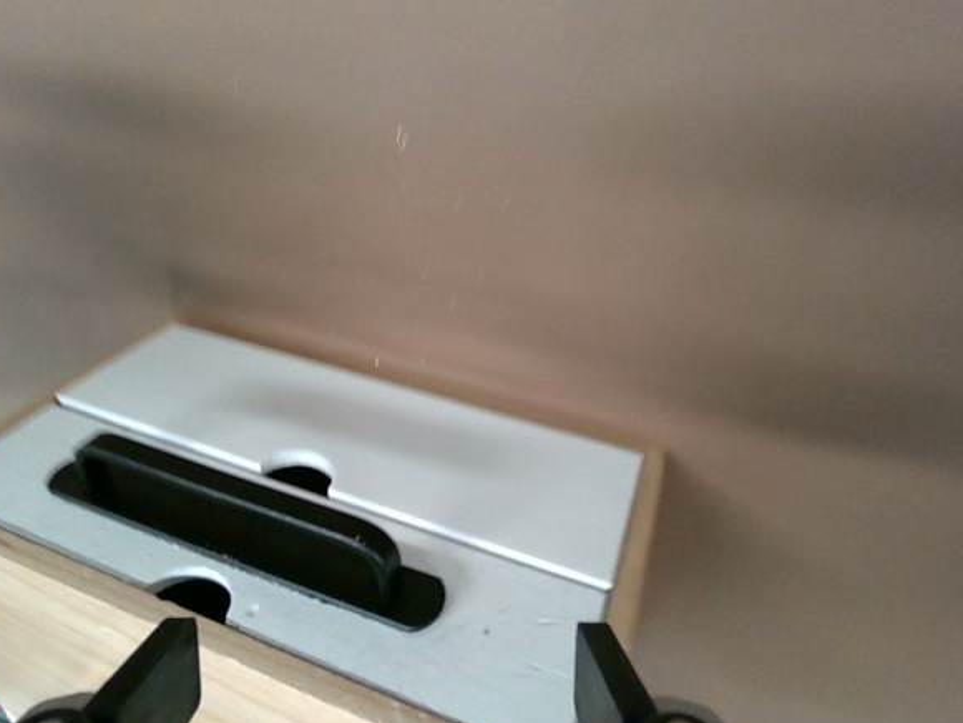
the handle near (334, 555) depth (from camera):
0.26m.
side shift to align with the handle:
0.03m left.
